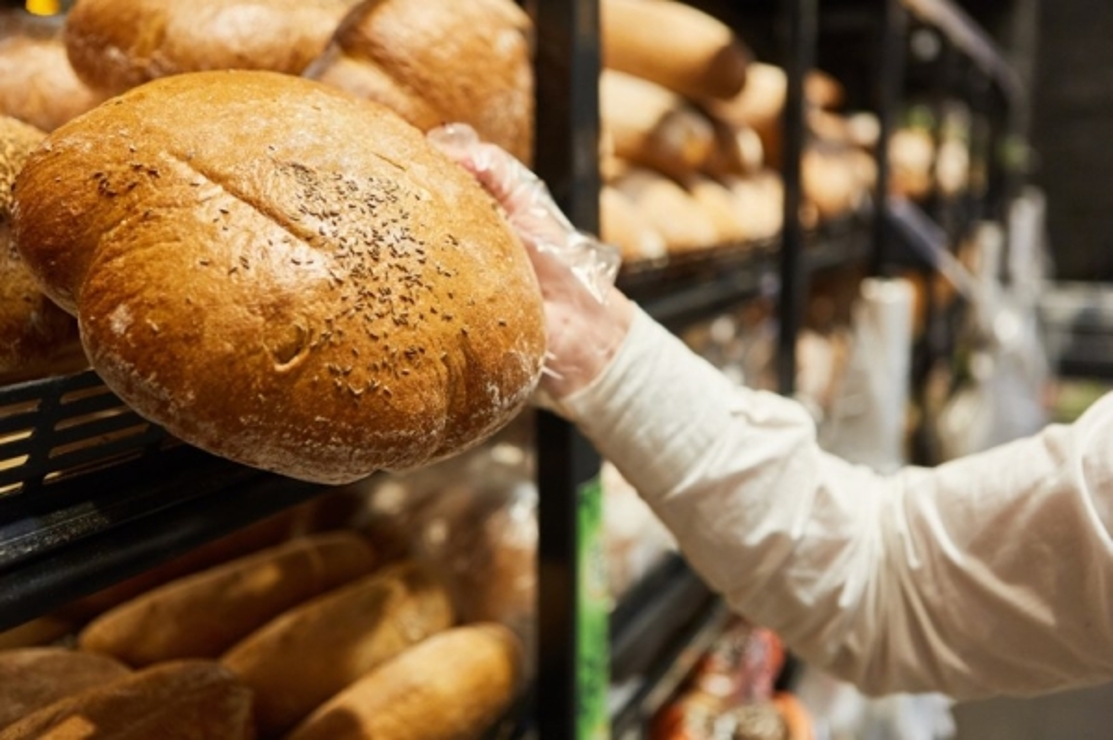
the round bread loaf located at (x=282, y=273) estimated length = 30.1 cm
